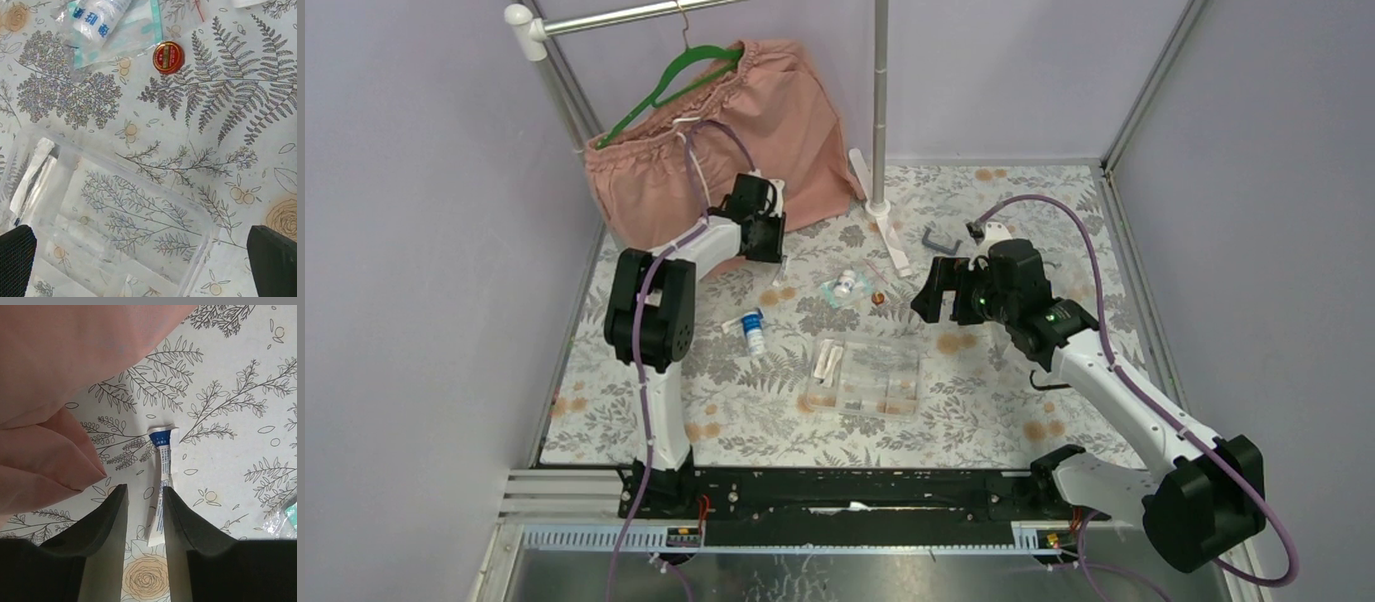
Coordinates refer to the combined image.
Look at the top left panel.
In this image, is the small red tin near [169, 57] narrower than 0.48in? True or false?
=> False
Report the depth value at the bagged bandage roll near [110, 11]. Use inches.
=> 12.2in from the camera.
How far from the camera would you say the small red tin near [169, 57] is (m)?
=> The depth is 0.312m.
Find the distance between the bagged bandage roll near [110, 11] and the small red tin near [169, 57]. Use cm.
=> 6.1cm
